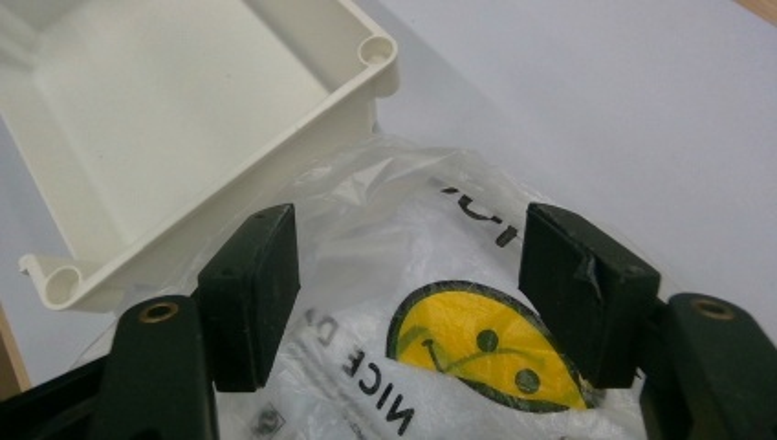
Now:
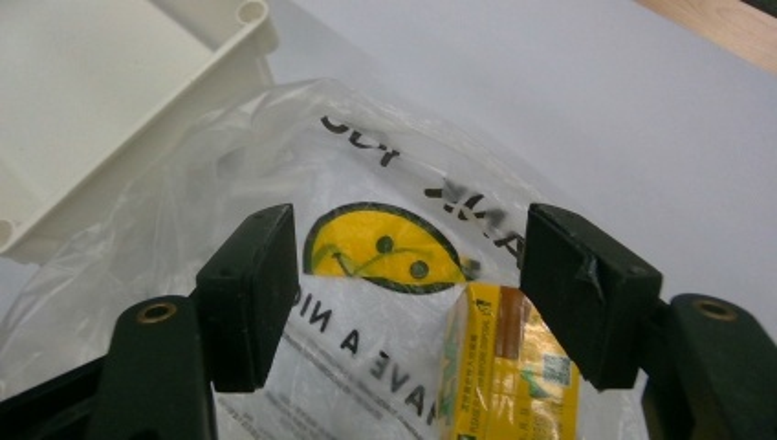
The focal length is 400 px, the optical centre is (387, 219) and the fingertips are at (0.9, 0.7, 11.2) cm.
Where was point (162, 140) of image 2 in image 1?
[255, 188]
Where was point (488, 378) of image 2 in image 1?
out of view
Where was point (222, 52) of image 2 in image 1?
[339, 95]
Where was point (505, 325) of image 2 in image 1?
out of view
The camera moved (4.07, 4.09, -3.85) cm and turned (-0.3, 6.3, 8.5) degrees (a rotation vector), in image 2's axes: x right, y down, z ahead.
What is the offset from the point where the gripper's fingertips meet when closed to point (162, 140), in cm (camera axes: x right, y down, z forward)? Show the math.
In image 1: (255, 188)
Lens distortion: small
Without the rotation = (255, 188) rotated by (0.3, -6.3, -8.5) degrees = (201, 209)
Disparity in y = 209 − 140 = 69 px
Pixels from centre = 209 − 219 = -10 px
Depth = (focal length × move down − pixels from centre × move ahead) / disparity = (400 × 4.09 − (-10) × (-3.85)) / 69 = (1636 − 38.5) / 69 = 1597.5 / 69 = 23.2 cm
Right of the camera ≈ -13.2 cm
Down from the camera ≈ -4.6 cm
Offset = (right, down, depth) − fingertips = (-13.2, -4.6, 23.2) − (0.9, 0.7, 11.2) = (-14.1, -5.3, 12.0) cm
Between the fingers? no
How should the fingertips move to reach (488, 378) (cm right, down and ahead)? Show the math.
In image 1: out of view, so can't triangulate
Estimated depth ≈ 13.2 cm
Right of the camera = (x − centre x) × depth / focal length = (488 − 387) × 13.2 / 400 = 3.3 cm
Down from the camera = (y − centre y) × depth / focal length = (378 − 219) × 13.2 / 400 = 5.2 cm
Offset = (right, down, depth) − fingertips = (3.3, 5.2, 13.2) − (0.9, 0.7, 11.2) = (2.4, 4.5, 2.0) cm
Between the fingers? no
